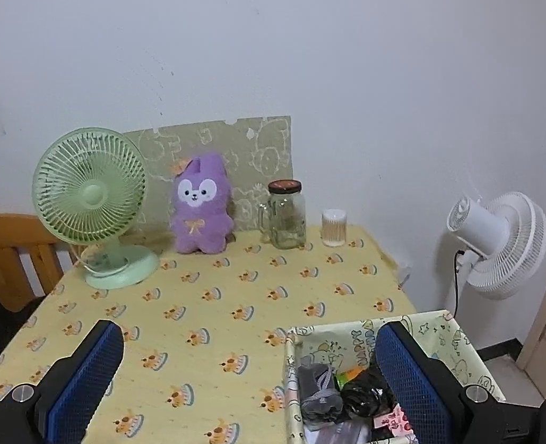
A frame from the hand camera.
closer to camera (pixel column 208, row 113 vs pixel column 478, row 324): pixel column 208, row 113
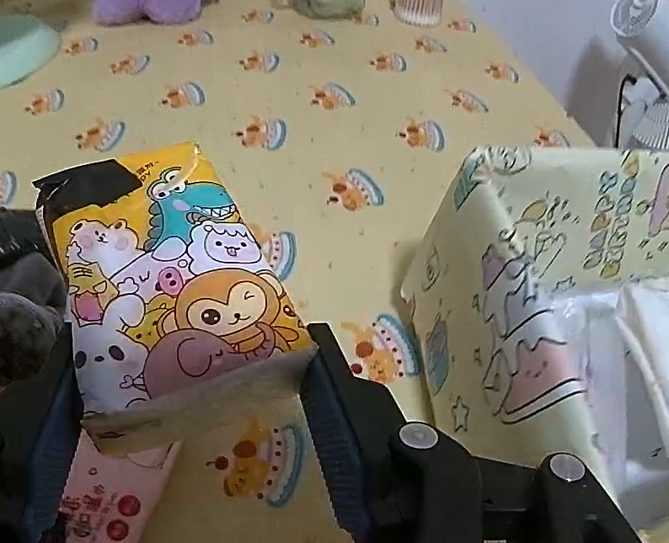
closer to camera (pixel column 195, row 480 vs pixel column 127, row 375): pixel column 127, row 375
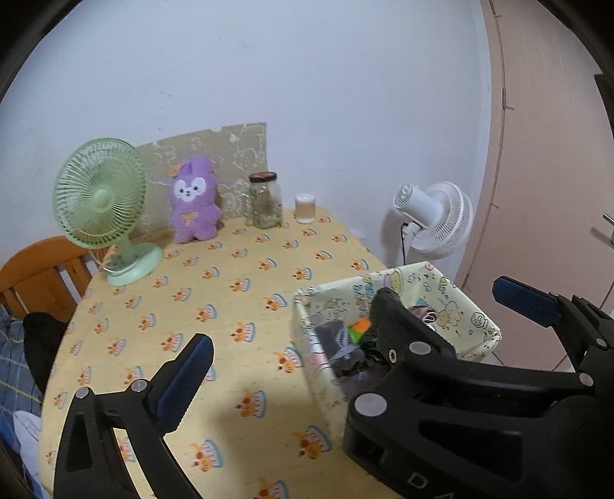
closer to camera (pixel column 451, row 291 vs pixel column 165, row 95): pixel column 451, row 291
